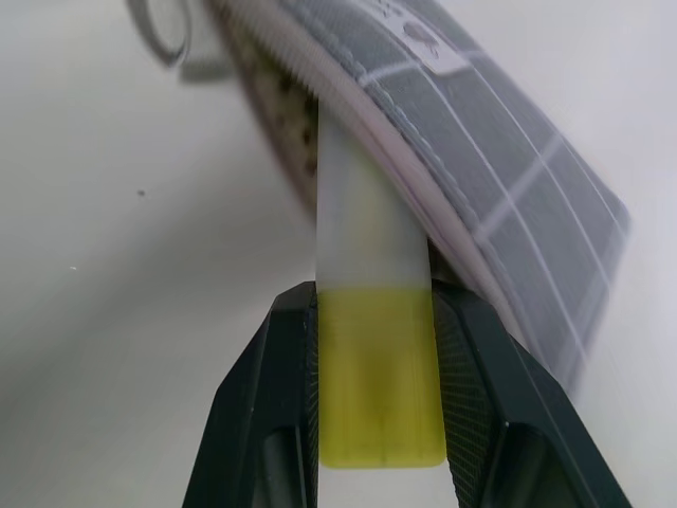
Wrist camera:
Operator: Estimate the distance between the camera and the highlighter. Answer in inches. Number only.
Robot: 3.4
